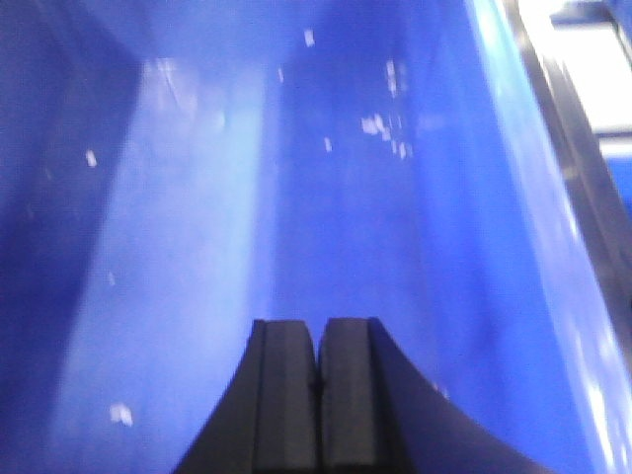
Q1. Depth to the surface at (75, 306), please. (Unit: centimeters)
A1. 34.3 cm.

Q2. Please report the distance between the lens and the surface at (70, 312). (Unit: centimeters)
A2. 34.0 cm.

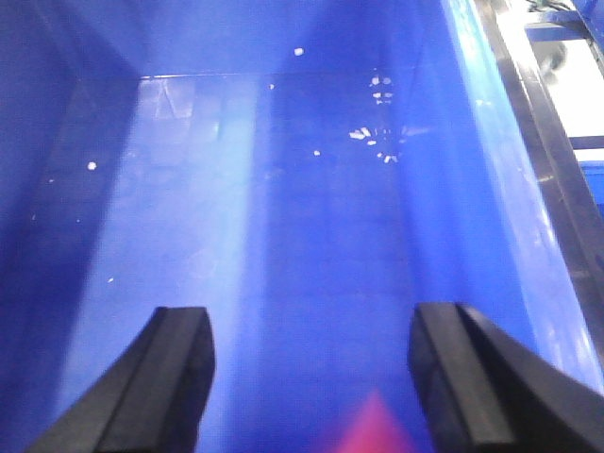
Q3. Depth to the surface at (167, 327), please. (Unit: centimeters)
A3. 10.2 cm.

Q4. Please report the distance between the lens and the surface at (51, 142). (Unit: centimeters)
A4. 42.8 cm.

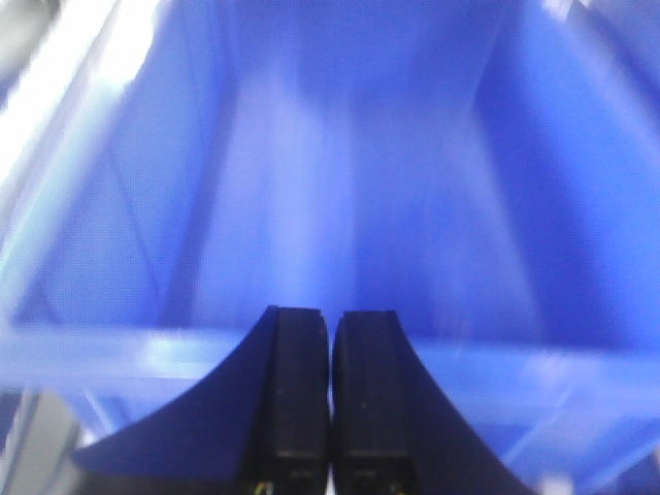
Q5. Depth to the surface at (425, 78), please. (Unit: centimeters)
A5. 60.5 cm.

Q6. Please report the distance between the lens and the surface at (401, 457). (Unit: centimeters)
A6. 7.3 cm.

